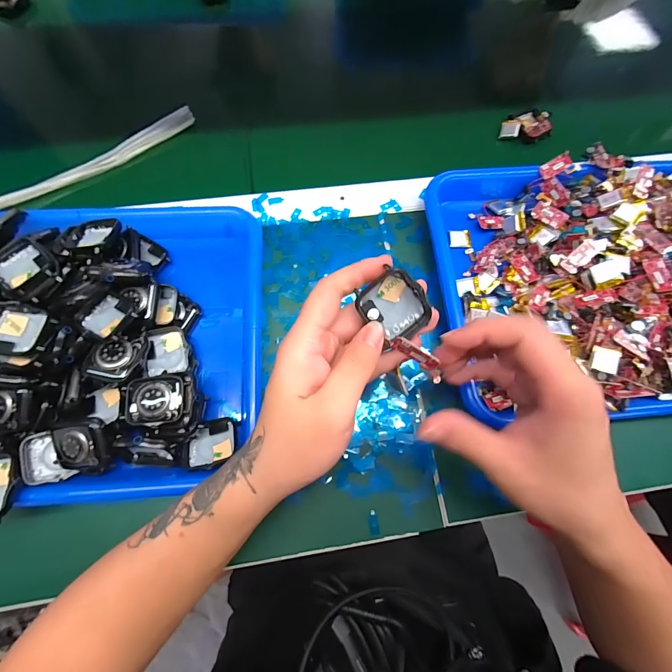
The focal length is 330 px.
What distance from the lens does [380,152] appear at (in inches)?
20.26

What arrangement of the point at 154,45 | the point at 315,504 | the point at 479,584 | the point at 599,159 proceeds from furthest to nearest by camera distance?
the point at 154,45 > the point at 479,584 > the point at 599,159 > the point at 315,504

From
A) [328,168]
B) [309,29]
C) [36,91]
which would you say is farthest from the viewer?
[36,91]

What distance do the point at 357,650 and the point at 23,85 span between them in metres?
2.543

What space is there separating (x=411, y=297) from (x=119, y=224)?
10.51 inches

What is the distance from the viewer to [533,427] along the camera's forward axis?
0.568 feet

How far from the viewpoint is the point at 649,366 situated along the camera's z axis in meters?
0.257

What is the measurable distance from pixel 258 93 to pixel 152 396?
38.73 inches

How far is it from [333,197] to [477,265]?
0.165m

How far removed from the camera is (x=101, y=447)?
241 millimetres

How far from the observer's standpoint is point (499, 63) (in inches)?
38.97

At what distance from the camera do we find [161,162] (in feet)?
1.525

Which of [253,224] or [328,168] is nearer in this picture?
[253,224]

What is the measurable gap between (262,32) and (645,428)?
113.5 centimetres

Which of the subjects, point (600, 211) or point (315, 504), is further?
point (600, 211)

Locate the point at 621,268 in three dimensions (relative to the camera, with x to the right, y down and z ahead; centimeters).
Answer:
(23.9, -5.7, 27.4)

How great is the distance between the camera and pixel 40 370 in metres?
0.251

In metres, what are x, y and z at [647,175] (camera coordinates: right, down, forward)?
(0.292, -0.151, 0.307)

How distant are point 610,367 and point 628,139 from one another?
4.075 ft

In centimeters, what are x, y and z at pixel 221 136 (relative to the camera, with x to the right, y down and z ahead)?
(-16.8, -29.2, 47.9)

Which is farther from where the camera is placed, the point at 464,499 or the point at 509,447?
the point at 464,499

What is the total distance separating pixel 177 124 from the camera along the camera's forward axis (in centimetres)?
36.6

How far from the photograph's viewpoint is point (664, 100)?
3.056ft
